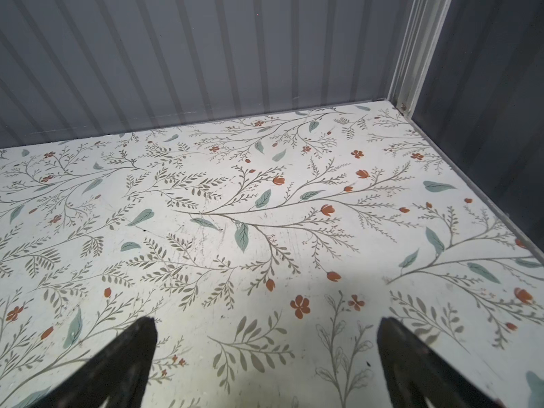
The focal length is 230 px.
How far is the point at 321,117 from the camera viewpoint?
389 mm

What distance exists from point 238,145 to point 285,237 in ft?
0.596

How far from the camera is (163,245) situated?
0.246 meters

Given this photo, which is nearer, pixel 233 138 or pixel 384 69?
pixel 233 138

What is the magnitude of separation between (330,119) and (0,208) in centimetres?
49.8

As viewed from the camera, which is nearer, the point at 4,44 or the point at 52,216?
the point at 52,216

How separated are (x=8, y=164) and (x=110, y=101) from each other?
19.4cm

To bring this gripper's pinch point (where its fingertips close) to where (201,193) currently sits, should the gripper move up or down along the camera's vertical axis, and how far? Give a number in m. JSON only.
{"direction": "up", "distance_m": 0.061}

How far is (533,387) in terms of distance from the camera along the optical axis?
5.91 inches

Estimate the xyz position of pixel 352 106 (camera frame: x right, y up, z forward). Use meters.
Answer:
(0.142, 0.161, 0.402)

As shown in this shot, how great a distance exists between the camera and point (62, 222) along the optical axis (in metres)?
0.281

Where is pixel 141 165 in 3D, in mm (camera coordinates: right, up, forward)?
(-199, 56, 345)

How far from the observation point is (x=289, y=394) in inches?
6.17

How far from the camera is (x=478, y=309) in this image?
0.593ft

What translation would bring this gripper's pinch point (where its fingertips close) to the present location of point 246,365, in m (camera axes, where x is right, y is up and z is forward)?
(-0.016, -0.062, 0.074)

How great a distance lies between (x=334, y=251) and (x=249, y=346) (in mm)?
108

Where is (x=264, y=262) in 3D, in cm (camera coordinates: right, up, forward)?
(-0.8, -5.3, 22.3)

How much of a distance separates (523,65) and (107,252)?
47.8cm

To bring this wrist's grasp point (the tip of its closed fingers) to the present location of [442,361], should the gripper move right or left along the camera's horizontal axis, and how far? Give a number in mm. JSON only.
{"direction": "right", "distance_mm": 55}

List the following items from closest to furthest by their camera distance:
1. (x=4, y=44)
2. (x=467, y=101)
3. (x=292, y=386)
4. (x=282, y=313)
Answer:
(x=292, y=386) → (x=282, y=313) → (x=467, y=101) → (x=4, y=44)

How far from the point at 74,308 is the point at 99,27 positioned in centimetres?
37.7

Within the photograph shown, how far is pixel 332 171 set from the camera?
11.76 inches

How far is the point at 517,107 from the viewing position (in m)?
0.251

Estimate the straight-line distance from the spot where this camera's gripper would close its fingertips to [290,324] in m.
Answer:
0.100

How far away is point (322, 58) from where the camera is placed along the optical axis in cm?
39.5

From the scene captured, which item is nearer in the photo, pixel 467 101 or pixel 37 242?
pixel 37 242

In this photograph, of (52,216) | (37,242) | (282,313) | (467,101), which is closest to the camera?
(282,313)
